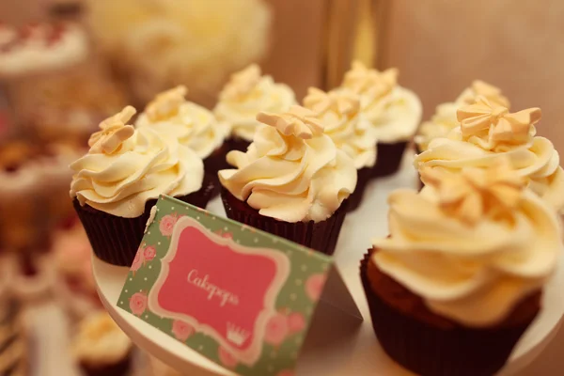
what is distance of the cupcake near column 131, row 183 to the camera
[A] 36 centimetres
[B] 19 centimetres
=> A
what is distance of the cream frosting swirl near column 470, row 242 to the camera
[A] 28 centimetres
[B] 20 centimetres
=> A
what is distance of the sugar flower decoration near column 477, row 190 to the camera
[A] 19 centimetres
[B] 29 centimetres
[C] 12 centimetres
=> B
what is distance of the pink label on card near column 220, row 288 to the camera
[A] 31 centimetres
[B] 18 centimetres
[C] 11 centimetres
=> A
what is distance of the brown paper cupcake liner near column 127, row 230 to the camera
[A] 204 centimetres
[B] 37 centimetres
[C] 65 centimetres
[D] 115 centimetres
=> B
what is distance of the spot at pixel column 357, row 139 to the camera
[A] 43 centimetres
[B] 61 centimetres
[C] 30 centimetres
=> A
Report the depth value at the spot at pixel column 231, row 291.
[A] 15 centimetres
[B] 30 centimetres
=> B
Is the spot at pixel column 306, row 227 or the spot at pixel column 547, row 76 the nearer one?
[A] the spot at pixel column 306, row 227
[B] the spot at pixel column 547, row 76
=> A
